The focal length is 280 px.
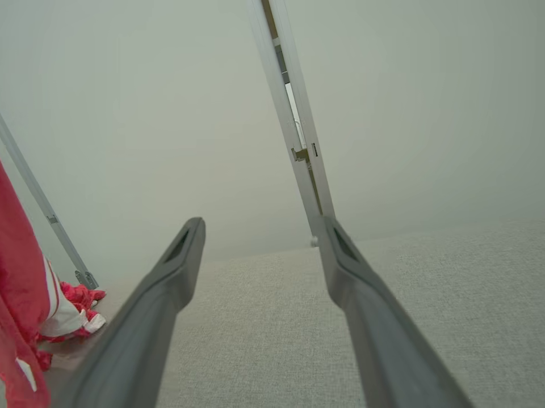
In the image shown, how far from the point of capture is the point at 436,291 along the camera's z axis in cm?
32.6

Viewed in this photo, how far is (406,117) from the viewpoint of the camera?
2.123 feet

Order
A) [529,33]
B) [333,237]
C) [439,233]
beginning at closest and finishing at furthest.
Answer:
[333,237] → [439,233] → [529,33]

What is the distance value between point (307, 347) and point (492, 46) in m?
0.67

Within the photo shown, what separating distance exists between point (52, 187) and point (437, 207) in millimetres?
1272

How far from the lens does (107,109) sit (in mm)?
814

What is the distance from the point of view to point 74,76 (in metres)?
0.80

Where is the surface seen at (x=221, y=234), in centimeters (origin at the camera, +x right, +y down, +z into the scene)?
(-16.3, 10.0, 88.8)

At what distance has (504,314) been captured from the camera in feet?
0.91

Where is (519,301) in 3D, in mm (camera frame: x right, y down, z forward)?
(243, 96, 285)

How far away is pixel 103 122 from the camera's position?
834 millimetres

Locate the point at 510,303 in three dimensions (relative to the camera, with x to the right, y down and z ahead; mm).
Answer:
(234, 98, 285)

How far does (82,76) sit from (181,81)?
1.112 feet

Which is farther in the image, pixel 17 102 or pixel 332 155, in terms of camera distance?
pixel 17 102

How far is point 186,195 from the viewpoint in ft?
2.84

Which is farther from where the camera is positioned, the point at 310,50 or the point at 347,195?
the point at 347,195

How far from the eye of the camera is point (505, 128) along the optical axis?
2.004ft

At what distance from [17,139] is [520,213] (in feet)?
5.11

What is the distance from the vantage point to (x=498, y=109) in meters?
0.60

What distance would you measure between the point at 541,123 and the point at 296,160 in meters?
0.52

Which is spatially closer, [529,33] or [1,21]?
[529,33]

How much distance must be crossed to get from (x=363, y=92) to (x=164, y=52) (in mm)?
516

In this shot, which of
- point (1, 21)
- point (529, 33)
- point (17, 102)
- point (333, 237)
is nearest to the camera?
point (333, 237)
